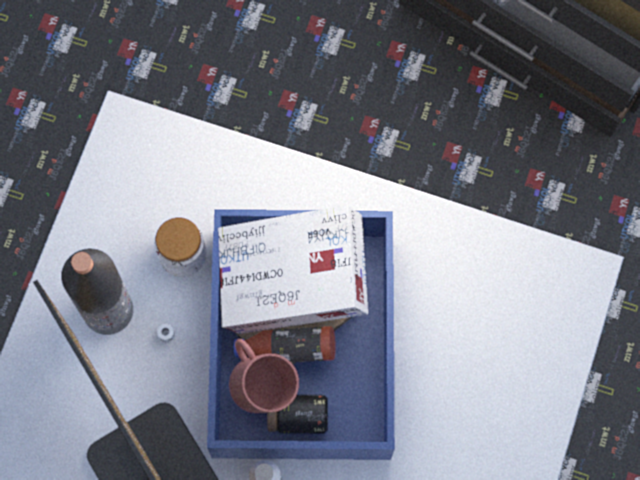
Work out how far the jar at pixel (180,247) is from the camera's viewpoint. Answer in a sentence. The jar at pixel (180,247) lies at roughly 2.5 metres from the camera.
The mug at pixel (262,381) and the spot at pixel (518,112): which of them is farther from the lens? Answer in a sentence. Comparing how far the mug at pixel (262,381) and the spot at pixel (518,112) are from the camera, the farther is the spot at pixel (518,112).
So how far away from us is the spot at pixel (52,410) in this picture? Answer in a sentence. Seen from the camera, the spot at pixel (52,410) lies at a depth of 2.6 metres.
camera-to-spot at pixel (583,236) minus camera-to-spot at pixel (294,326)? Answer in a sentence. The range offset of the spot at pixel (583,236) beyond the spot at pixel (294,326) is 1.0 metres.
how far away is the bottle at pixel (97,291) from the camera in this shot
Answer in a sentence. The photo places the bottle at pixel (97,291) at a depth of 2.4 metres.
